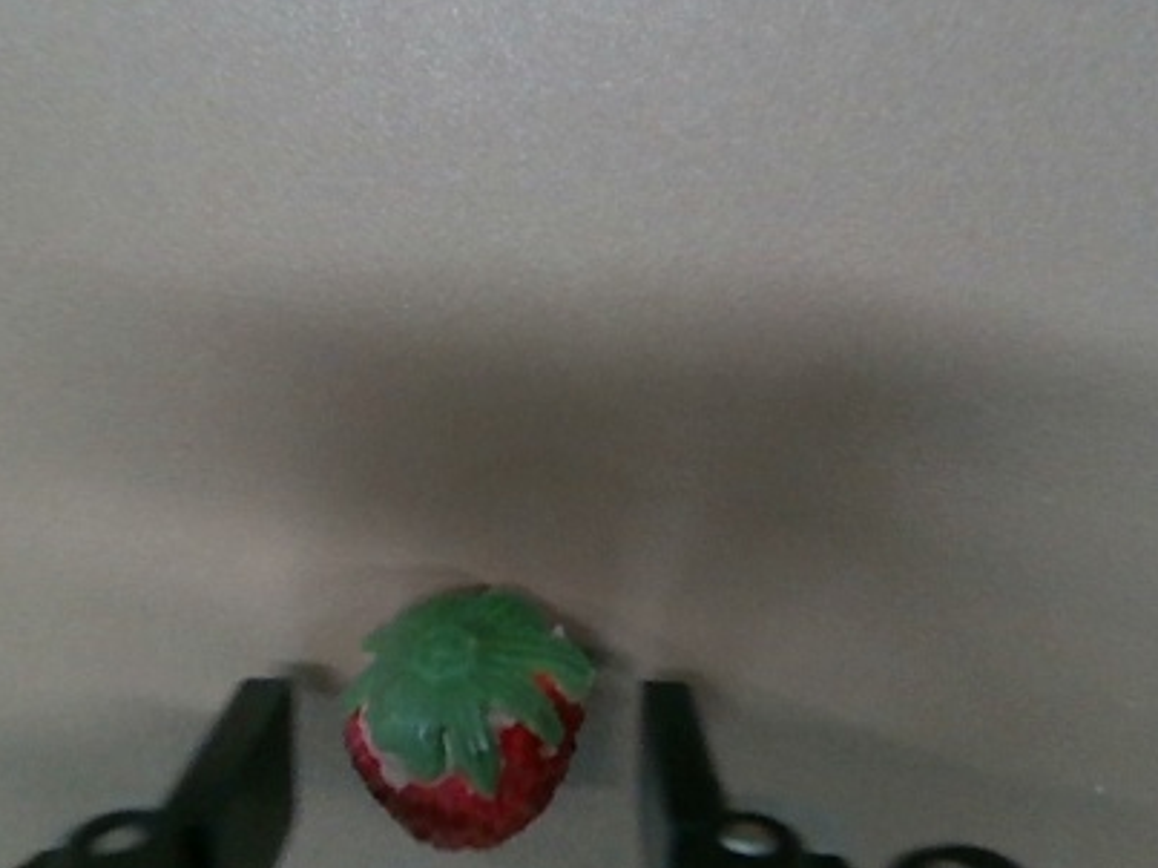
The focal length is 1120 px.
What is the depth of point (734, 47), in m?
0.14
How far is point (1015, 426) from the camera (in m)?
0.15
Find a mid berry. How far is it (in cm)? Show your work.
Location: (466, 745)
Endpoints: (422, 838), (506, 587)
Span in the image = √((506 − 422)² + (838 − 587)²) = 265 px
True span ≈ 3.3 cm
Distance = focal length × true span / span in the image = 1120 × 3.3 / 265 = 13.9 cm
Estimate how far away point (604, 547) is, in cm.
15.2
